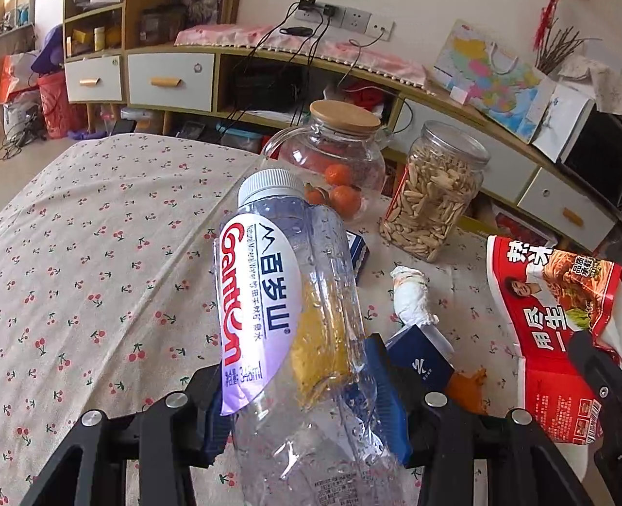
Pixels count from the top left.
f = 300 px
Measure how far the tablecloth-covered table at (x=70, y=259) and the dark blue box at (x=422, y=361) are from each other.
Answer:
36.1 cm.
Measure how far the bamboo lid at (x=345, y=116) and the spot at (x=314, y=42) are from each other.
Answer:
59.4 cm.
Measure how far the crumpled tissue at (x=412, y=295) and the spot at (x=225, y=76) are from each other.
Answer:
86.2 cm.
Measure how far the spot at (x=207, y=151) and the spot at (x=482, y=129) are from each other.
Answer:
73.5 cm.
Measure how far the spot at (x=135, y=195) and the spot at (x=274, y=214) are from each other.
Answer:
31.9 cm.
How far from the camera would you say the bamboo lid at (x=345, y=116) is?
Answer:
31.0 cm.
